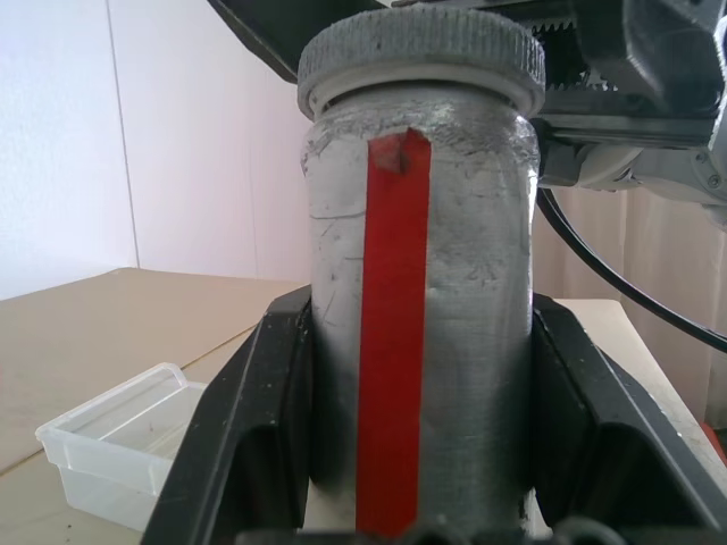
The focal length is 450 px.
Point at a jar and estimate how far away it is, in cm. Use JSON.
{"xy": [419, 341], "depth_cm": 6.4}
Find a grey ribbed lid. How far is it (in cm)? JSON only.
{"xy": [419, 51], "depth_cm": 6.2}
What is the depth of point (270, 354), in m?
0.067
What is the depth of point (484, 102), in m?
0.066
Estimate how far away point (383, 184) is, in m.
0.065
